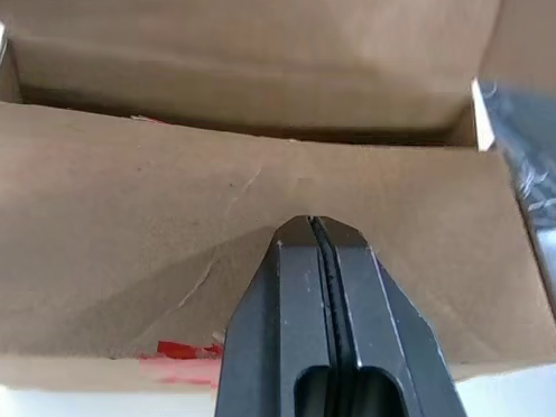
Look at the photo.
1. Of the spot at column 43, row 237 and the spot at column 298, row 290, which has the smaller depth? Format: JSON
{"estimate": "spot at column 298, row 290"}
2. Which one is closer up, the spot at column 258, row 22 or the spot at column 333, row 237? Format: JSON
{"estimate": "spot at column 333, row 237"}
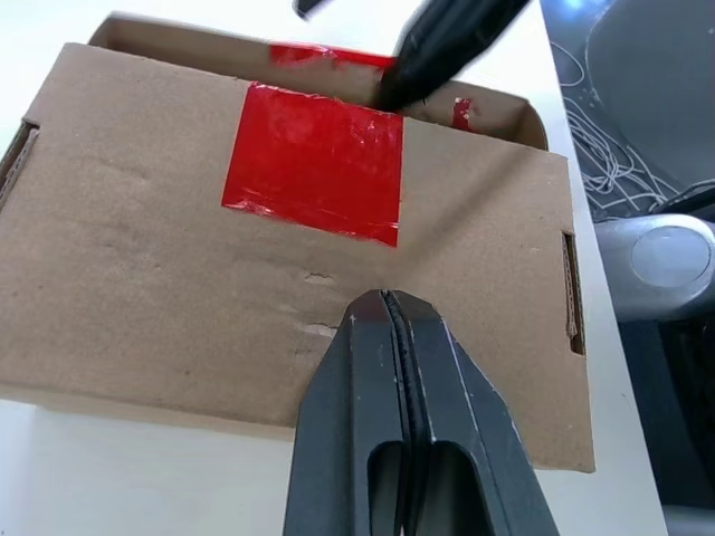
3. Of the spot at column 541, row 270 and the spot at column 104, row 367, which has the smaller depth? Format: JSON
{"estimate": "spot at column 104, row 367"}
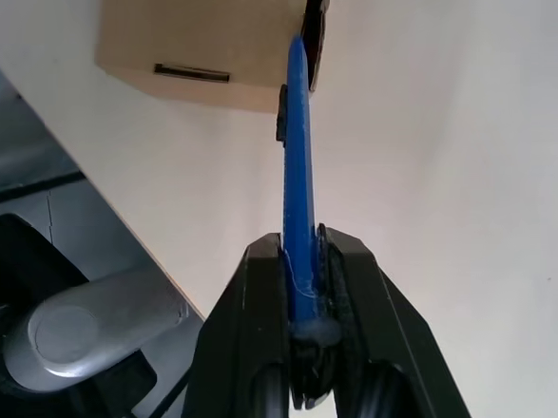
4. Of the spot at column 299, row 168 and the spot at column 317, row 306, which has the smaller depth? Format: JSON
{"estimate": "spot at column 317, row 306"}
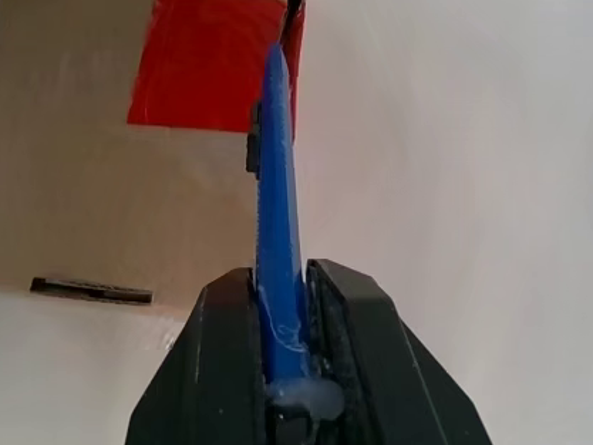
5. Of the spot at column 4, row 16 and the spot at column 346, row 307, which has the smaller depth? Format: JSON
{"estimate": "spot at column 346, row 307"}
